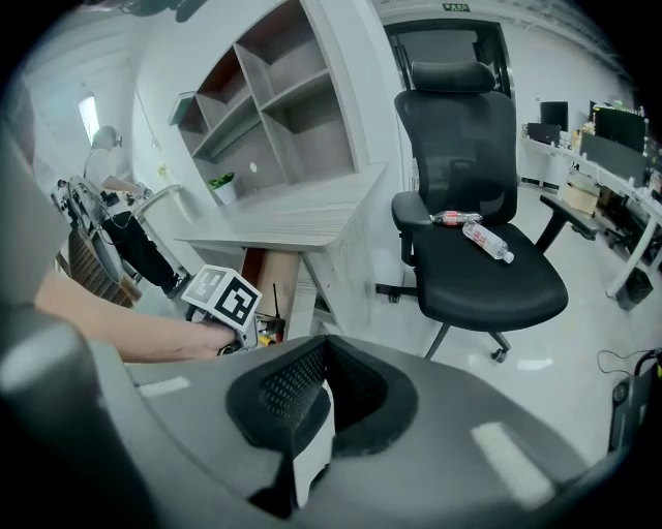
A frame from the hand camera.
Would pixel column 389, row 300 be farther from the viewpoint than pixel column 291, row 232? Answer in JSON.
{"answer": true}
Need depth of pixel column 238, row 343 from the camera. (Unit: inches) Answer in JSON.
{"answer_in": 7.3}
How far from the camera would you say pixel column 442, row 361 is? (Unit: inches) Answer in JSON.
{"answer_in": 20.8}
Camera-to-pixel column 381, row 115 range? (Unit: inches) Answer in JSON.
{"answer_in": 13.9}
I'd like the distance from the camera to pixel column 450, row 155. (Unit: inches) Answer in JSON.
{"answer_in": 18.0}
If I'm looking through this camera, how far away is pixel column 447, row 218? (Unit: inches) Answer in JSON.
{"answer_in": 22.0}
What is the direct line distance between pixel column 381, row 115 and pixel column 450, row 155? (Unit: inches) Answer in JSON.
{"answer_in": 13.3}
